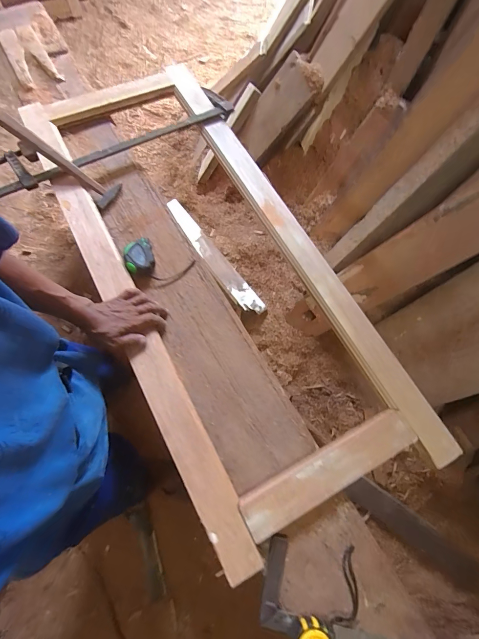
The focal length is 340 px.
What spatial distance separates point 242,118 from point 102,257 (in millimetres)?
938

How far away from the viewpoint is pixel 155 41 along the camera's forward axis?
1709 millimetres

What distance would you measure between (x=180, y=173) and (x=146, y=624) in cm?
168.3

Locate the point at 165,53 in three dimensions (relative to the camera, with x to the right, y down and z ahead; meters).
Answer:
(-0.377, -1.354, 1.712)

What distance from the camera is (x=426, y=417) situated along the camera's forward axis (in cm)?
65.6

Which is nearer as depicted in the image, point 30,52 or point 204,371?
point 204,371

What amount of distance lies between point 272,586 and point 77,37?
93.24 inches

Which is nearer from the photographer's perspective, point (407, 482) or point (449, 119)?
point (449, 119)

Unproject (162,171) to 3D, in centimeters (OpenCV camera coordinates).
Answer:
(-36.3, -69.0, 157.4)

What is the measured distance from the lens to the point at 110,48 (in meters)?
1.729

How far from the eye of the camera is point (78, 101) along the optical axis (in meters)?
0.868

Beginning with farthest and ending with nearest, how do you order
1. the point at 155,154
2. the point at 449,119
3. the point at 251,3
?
1. the point at 251,3
2. the point at 155,154
3. the point at 449,119

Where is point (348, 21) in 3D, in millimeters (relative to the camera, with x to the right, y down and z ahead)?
(321, -875, 986)

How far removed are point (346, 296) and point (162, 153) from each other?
128.4 centimetres

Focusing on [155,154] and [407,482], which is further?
[155,154]

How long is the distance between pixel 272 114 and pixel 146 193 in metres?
0.680

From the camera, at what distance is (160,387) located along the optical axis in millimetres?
638

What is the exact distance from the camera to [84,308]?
1.956 feet

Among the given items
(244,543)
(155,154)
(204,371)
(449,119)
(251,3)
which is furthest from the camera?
(251,3)

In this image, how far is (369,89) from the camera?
102.0cm

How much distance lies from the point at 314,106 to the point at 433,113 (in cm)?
42.3

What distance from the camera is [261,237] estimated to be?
129.8 cm

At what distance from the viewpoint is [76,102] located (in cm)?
86.5
